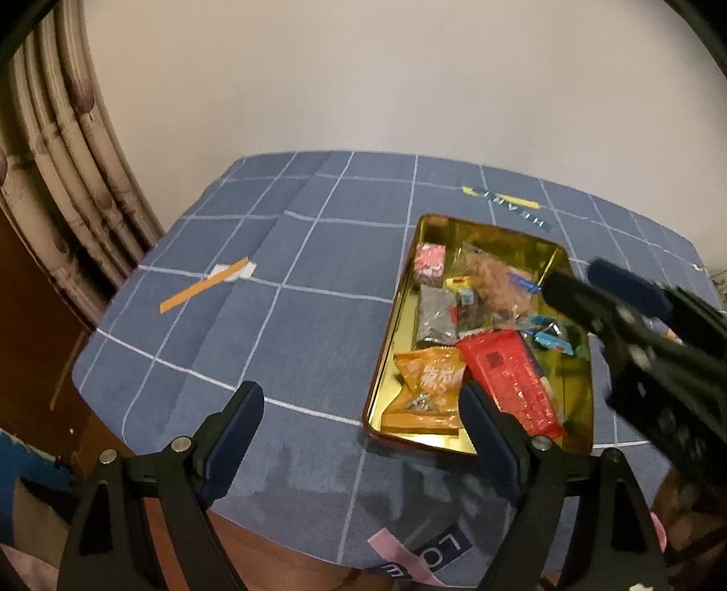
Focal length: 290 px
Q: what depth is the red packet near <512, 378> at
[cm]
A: Its depth is about 19.5 centimeters.
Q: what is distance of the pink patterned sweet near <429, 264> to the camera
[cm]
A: 28.3 centimeters.
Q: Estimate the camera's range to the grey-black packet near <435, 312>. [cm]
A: Estimated at 24.3 centimeters.
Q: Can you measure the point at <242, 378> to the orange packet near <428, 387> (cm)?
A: I get 16.5 centimeters.
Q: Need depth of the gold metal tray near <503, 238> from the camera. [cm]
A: 28.9 centimeters or so.
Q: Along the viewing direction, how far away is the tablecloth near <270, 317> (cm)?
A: Estimated at 28.2 centimeters.
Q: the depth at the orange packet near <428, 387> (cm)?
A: The orange packet near <428, 387> sits about 19.7 centimeters away.
